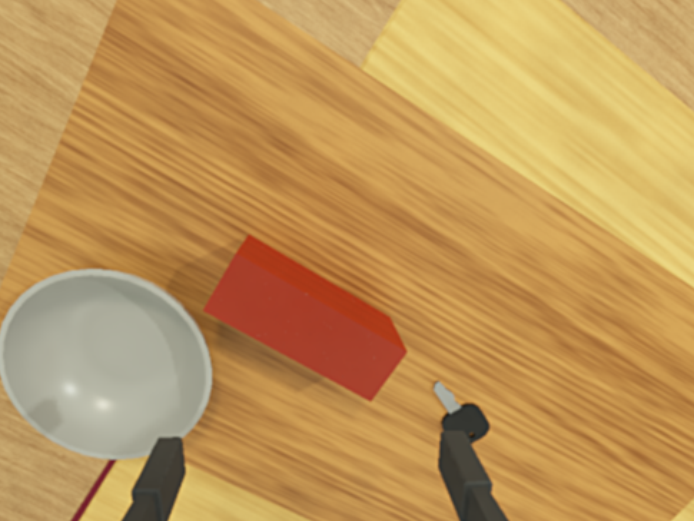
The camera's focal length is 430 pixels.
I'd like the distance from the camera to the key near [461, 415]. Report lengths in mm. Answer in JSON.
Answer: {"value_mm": 281}
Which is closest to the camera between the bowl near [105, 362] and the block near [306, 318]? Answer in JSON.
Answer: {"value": "block"}
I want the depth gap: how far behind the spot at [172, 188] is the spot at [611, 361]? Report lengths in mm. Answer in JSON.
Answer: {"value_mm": 51}
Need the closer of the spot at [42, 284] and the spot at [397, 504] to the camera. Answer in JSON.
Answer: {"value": "spot at [42, 284]"}
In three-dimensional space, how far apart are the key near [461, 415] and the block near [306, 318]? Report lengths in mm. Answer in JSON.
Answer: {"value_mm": 137}
